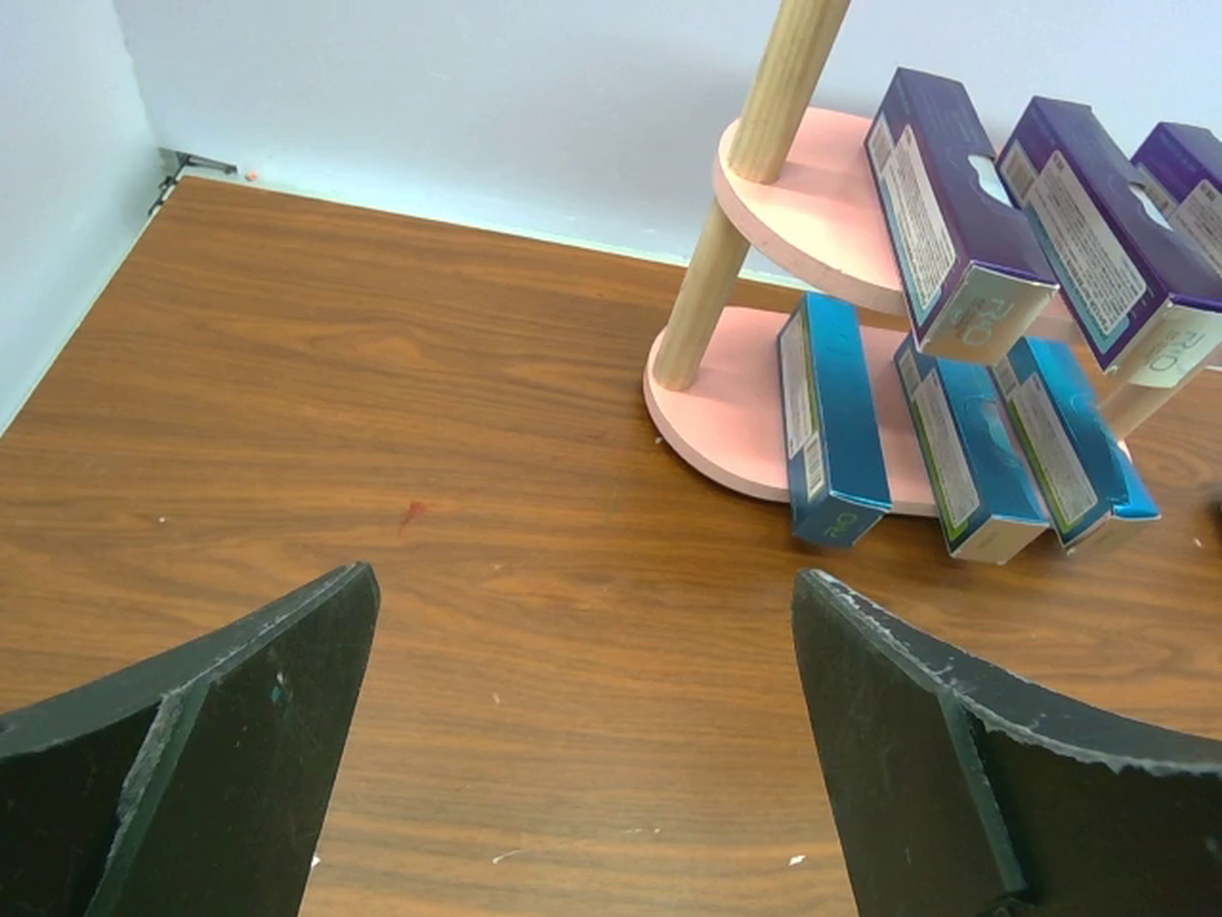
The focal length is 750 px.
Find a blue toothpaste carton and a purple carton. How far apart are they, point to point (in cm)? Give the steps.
Blue toothpaste carton: at (833, 449), depth ≈ 44.9 cm
Purple carton: at (1142, 291), depth ≈ 33.1 cm
Gap across the image ≈ 12.7 cm
Depth gap = 44.9 − 33.1 = 11.8 cm
Straight-line distance = √(gap across the image² + depth gap²) = √(12.7² + 11.8²) = 17.3 cm
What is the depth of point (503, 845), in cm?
34.9
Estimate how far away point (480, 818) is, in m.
0.354
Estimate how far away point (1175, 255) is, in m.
0.340
